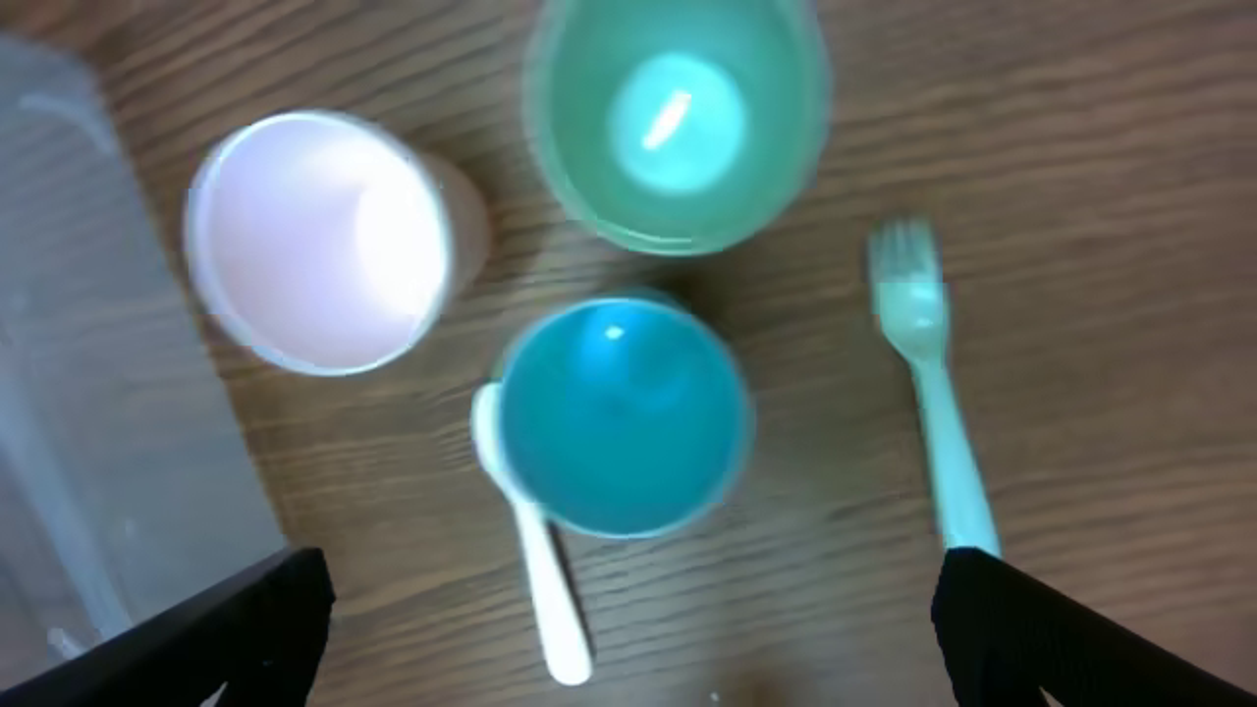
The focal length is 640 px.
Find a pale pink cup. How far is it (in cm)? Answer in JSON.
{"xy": [338, 224], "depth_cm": 23.0}
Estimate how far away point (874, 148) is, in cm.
23.9
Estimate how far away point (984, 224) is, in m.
0.243
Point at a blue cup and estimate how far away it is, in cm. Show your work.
Location: (621, 425)
Edge pixels: (533, 328), (710, 506)
Size in pixels = sqrt((710 - 533)^2 + (506 - 328)^2) = 251 px
Real size ≈ 7.4 cm
Distance = focal length * real size / size in pixels = 640 * 7.4 / 251 = 18.9 cm
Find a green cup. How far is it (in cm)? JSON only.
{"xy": [678, 85], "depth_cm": 23.7}
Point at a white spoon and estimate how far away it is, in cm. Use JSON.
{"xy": [564, 647], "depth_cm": 30.4}
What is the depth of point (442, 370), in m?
0.278
